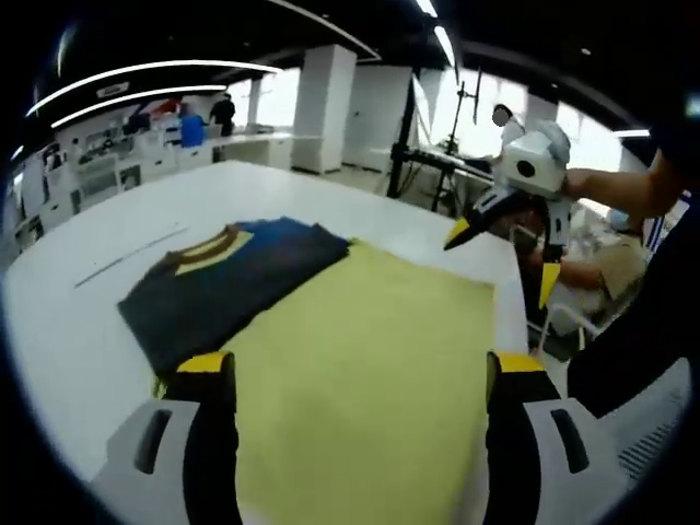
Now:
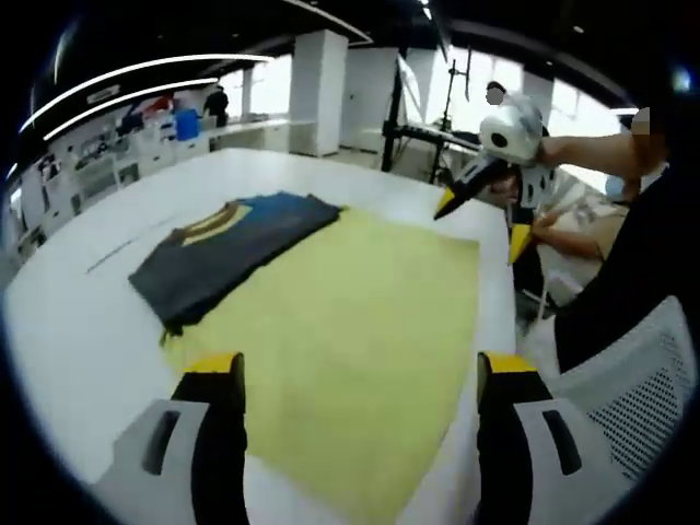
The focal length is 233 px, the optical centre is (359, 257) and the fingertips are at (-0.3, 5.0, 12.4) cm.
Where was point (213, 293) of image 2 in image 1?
[209, 341]
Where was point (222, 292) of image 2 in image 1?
[219, 340]
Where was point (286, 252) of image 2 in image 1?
[289, 294]
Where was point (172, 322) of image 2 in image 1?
[165, 371]
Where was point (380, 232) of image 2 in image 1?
[391, 271]
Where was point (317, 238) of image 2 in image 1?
[324, 278]
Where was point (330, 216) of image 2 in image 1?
[339, 251]
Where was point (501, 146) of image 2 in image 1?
[528, 175]
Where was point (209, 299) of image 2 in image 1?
[204, 347]
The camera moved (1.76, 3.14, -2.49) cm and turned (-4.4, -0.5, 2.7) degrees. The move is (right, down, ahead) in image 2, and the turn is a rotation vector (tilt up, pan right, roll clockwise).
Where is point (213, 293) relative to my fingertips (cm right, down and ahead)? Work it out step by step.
In image 1: (209, 341)
Lens distortion: too large to triangulate
Estimated depth ≈ 19.9 cm
Right of the camera ≈ -14.7 cm
Down from the camera ≈ 3.7 cm
Offset = (right, down, depth) - fingertips = (-14.7, 3.7, 19.9) - (-0.3, 5.0, 12.4) = (-14.4, -1.3, 7.5) cm
Is that point where the fingertips would close? no
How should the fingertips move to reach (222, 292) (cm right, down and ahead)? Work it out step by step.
In image 1: (219, 340)
Lens distortion: too large to triangulate
Estimated depth ≈ 20.7 cm
Right of the camera ≈ -14.1 cm
Down from the camera ≈ 3.6 cm
Offset = (right, down, depth) - fingertips = (-14.1, 3.6, 20.7) - (-0.3, 5.0, 12.4) = (-13.8, -1.4, 8.3) cm
Is that point where the fingertips would close? no
